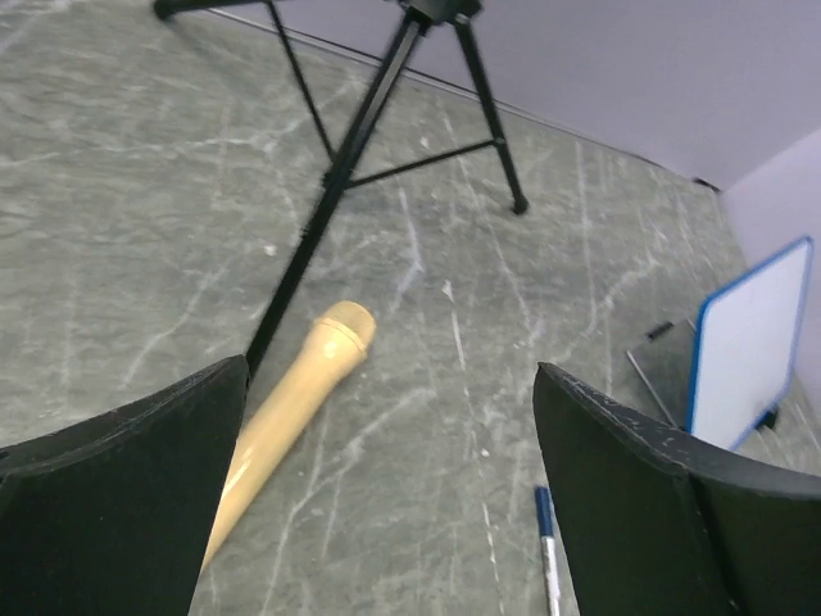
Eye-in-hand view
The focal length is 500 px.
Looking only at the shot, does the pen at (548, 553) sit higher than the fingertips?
No

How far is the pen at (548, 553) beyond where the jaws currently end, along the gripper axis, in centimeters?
3.0 cm

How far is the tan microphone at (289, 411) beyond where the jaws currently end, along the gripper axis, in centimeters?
8.6 cm

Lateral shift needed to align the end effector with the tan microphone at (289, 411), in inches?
Left 3.1 in

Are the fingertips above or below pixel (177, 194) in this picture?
Below

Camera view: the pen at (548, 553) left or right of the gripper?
Right

